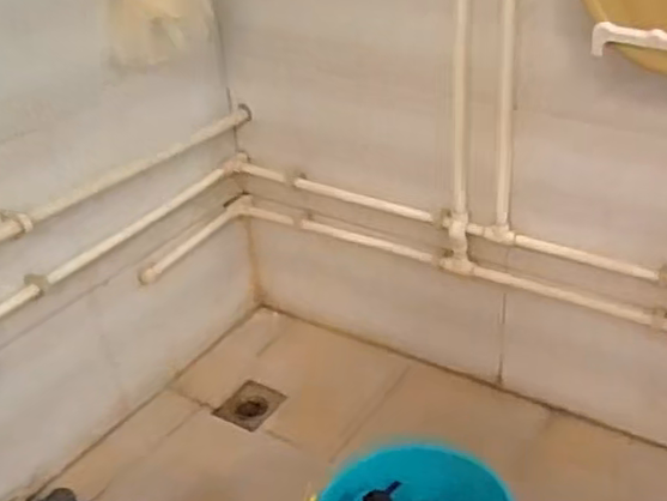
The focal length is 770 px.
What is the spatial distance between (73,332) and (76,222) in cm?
18.9

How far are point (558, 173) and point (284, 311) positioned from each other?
2.697 feet

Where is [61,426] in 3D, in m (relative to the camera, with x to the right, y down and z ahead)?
(-0.449, 0.295, 1.370)

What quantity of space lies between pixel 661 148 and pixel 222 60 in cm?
83.2

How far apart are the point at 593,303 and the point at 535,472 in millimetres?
300

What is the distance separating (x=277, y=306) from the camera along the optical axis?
71.15 inches

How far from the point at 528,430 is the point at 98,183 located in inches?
33.20

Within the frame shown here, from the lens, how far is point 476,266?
1.358m

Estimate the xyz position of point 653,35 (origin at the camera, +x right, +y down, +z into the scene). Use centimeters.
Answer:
(36.0, -24.2, 82.4)

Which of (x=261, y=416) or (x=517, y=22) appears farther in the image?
(x=261, y=416)

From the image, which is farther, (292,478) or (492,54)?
(292,478)

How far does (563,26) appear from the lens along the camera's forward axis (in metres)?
1.063

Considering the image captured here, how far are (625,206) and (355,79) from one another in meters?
0.549

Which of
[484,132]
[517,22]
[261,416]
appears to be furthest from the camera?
[261,416]

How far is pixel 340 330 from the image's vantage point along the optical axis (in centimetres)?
175.7

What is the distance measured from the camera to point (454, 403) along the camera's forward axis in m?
1.435

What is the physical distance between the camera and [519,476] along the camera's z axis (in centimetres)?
124.5

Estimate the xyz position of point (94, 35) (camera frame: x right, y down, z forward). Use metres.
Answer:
(-0.378, -0.347, 1.295)

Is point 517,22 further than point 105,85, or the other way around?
point 105,85

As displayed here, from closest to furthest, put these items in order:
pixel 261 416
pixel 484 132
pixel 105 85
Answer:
pixel 484 132
pixel 105 85
pixel 261 416

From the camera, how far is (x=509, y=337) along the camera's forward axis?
141.4cm

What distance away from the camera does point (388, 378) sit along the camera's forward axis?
1.550 metres

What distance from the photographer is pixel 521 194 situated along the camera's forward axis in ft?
4.044
